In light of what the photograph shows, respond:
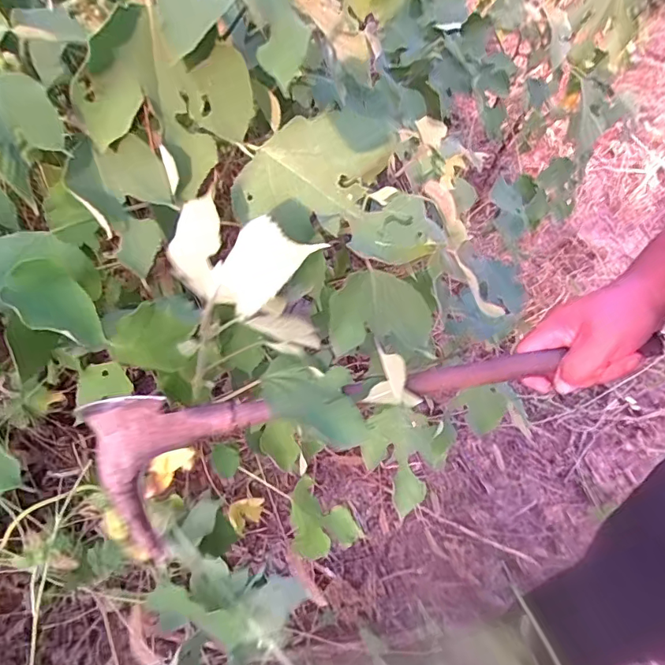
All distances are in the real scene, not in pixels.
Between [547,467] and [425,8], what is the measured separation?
1014 millimetres

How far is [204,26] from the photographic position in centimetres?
34.5

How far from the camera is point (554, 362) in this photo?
0.440 metres

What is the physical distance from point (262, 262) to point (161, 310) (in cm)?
15.1

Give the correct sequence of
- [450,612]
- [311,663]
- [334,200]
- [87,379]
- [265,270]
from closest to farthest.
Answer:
[265,270], [334,200], [87,379], [311,663], [450,612]

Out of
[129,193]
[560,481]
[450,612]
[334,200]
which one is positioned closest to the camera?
[129,193]

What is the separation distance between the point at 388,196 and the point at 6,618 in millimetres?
1046

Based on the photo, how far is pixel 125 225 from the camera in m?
0.369

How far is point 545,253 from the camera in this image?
1.560 m

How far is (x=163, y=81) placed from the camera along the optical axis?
14.38 inches

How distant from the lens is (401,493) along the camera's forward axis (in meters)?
0.583

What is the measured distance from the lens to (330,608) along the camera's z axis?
939 mm

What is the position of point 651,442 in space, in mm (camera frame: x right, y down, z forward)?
(812, 280, 1245)

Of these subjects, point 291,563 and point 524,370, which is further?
point 291,563

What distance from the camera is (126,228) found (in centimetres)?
37.1

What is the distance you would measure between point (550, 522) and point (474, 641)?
0.335 metres

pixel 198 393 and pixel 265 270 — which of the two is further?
pixel 198 393

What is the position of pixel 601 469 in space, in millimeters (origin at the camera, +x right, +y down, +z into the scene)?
(655, 335, 1190)

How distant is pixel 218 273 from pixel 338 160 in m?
0.169

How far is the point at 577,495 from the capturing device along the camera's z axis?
3.764ft

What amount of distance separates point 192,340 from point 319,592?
0.715 meters

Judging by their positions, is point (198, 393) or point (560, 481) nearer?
point (198, 393)

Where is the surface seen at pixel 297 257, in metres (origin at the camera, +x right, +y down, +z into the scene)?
(-0.022, -0.046, 0.301)
